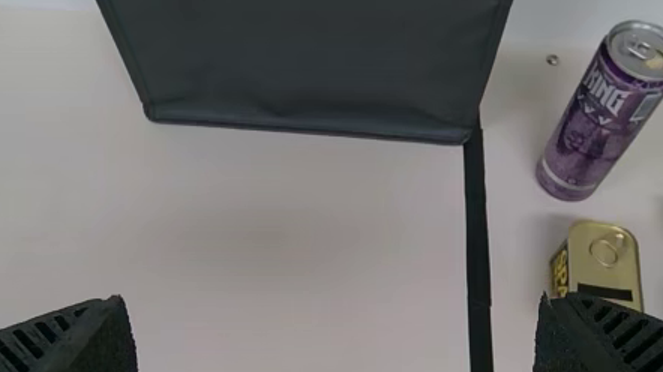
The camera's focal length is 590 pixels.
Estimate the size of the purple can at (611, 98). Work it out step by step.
Actual size ≈ 15.3 cm
Opposite edges: (546, 189), (662, 28)
Size in the image = √((662 - 546)² + (189 - 28)²) = 198 px
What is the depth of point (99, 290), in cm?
45.5
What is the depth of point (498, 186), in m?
0.521
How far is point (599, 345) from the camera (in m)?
0.093
